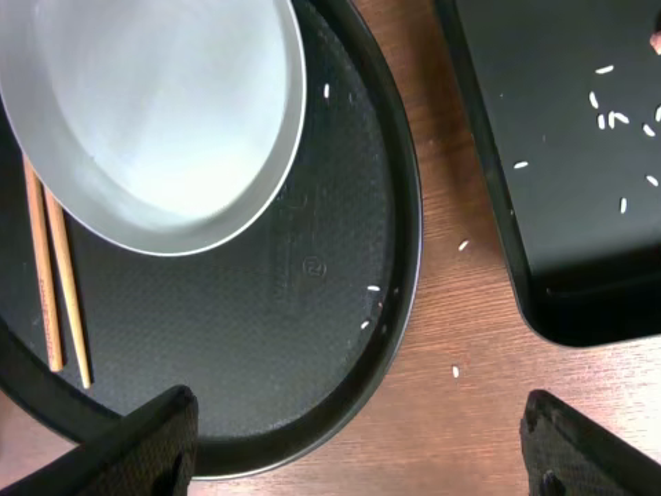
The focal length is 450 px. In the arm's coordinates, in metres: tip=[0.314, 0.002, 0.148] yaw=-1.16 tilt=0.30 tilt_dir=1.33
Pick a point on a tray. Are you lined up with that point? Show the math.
Tray: pixel (601, 291)
Going straight down, the gripper lands at: (423, 251)
Offset right in the image ≈ 0.087 m
Offset up in the image ≈ -0.017 m
Image right, in the arm's axes = (cos(yaw), sin(yaw)) = (cos(-1.16), sin(-1.16)) = (0.399, -0.917)
Image up, in the arm's axes = (-sin(yaw), cos(yaw)) = (0.917, 0.399)
Move = offset right * image right + offset up * image up = 0.087 * (0.399, -0.917) + (-0.017) * (0.917, 0.399) = (0.019, -0.087) m
Goal = tip + move = (0.314, 0.002) + (0.019, -0.087) = (0.333, -0.085) m
Length of the move = sqrt(0.019^2 + (-0.087)^2) = 0.089 m
Lined up (within 0.02 m)? 0.089 >= 0.02, so no
